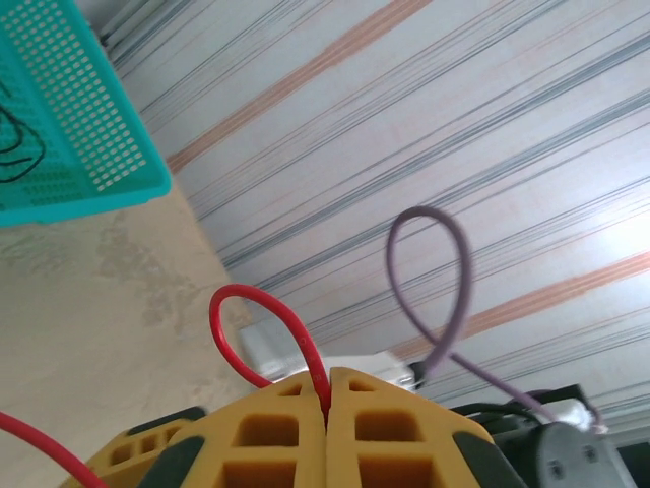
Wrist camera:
Between the surface at (x=609, y=27) and the surface at (x=274, y=279), which is nearer the lens?
[a] the surface at (x=609, y=27)
[b] the surface at (x=274, y=279)
Answer:
[a] the surface at (x=609, y=27)
Find the depth of the surface at (x=489, y=303).
[a] 0.303 metres
[b] 0.688 metres
[c] 0.456 metres
[d] 0.201 metres
Answer:
[b] 0.688 metres
How far from the surface at (x=461, y=170) is the surface at (x=274, y=279)?
[a] 0.223 metres
[b] 1.249 metres
[c] 0.397 metres
[d] 0.704 metres
Answer:
[c] 0.397 metres
how far away is the surface at (x=217, y=158) from the camera in this shot
[a] 0.755 metres
[b] 1.179 metres
Answer:
[a] 0.755 metres
